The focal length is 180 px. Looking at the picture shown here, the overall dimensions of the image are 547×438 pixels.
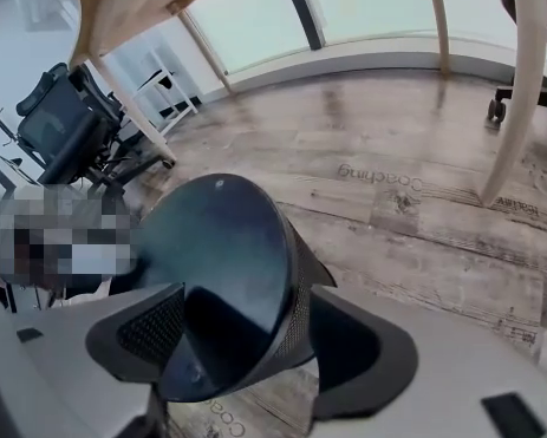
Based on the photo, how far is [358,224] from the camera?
0.365 metres

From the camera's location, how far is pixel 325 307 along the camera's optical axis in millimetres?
91

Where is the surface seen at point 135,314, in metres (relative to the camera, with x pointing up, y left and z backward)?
(-0.042, 0.056, -0.058)

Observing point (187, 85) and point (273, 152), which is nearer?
point (273, 152)

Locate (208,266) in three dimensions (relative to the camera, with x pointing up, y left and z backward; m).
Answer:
(-0.032, 0.043, -0.114)

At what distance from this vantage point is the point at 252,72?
1.023 metres

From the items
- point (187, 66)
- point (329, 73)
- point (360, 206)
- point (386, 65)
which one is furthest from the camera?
point (187, 66)

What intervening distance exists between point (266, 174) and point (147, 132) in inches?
27.72

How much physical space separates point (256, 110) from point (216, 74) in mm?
986

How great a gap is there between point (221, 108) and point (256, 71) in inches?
14.32

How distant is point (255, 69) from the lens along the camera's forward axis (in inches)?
41.44

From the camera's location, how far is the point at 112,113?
1.947 feet

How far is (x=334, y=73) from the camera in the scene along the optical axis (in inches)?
29.10

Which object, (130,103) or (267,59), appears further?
(267,59)

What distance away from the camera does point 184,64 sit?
1042 millimetres

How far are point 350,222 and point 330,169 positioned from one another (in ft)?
0.538

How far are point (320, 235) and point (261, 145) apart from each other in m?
0.417

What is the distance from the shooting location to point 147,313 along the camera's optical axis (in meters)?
0.065

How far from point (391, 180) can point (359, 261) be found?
207mm

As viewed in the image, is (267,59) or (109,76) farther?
(267,59)

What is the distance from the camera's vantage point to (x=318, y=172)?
0.470 metres

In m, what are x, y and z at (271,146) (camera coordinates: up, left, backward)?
(0.256, 0.004, -0.606)

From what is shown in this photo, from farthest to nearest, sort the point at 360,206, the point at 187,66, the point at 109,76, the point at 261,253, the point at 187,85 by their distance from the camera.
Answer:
1. the point at 187,85
2. the point at 187,66
3. the point at 109,76
4. the point at 360,206
5. the point at 261,253
